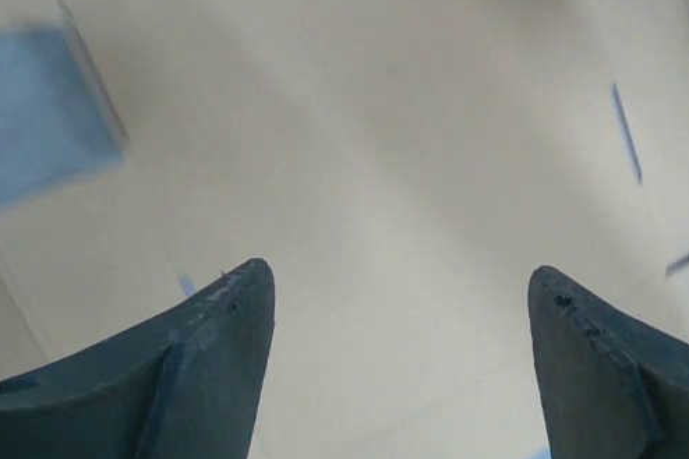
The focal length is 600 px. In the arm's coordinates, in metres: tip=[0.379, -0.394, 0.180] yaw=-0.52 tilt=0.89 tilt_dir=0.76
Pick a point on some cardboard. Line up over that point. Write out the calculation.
Cardboard: pixel (345, 28)
Going straight down, the gripper lands at: (296, 225)
Gap right in the image ≈ 0.023 m
Gap up in the image ≈ 0.097 m
Image right, in the arm's axes = (cos(yaw), sin(yaw)) = (cos(-0.52), sin(-0.52)) = (0.868, -0.497)
Image up, in the arm's axes = (-sin(yaw), cos(yaw)) = (0.497, 0.868)
Move = gap right × image right + gap up × image up = 0.023 × (0.868, -0.497) + 0.097 × (0.497, 0.868) = (0.068, 0.073) m
New position = tip + move = (0.379, -0.394) + (0.068, 0.073) = (0.447, -0.321) m
Distance to move = √(0.068² + 0.073²) = 0.100 m
Lined up before moving (within 0.02 m)? 0.100 ≥ 0.02, so no
